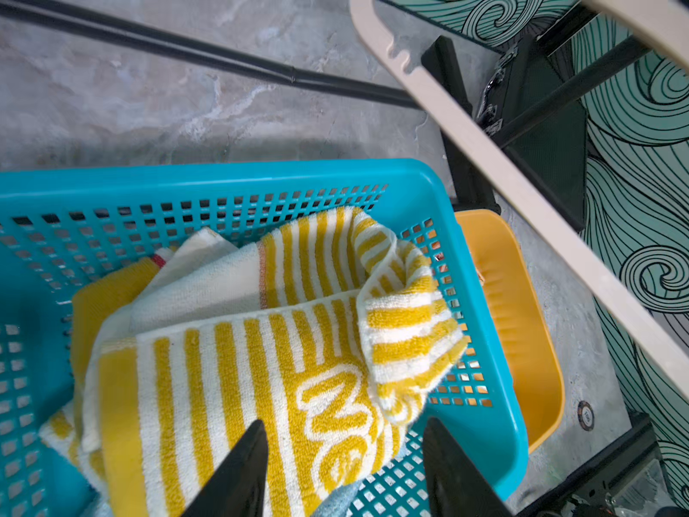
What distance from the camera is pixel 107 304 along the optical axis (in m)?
0.18

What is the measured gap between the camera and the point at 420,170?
0.846 ft

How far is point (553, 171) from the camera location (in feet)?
1.50

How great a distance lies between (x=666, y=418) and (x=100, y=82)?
93.5 cm

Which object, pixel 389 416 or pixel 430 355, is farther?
pixel 430 355

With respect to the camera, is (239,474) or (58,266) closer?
(239,474)

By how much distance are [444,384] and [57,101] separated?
41.0cm

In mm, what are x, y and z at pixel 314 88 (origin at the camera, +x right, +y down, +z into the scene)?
(-37, -193, 355)

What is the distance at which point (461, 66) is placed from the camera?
1.740 feet

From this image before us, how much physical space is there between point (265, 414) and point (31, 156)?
26.0 centimetres

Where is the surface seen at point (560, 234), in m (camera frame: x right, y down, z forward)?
(0.141, -0.015, 0.189)

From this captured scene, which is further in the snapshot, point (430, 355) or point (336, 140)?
point (336, 140)

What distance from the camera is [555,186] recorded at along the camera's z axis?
44.8cm

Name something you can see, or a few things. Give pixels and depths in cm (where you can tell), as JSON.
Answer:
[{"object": "bare beige hanger", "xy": [518, 187]}, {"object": "striped towel", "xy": [251, 358], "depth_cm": 16.1}, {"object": "blue basket", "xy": [206, 178], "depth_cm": 17.3}]

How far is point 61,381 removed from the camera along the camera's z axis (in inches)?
7.76

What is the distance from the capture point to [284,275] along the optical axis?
0.722 ft

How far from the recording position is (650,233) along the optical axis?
20.58 inches

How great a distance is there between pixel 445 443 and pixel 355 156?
1.100 ft
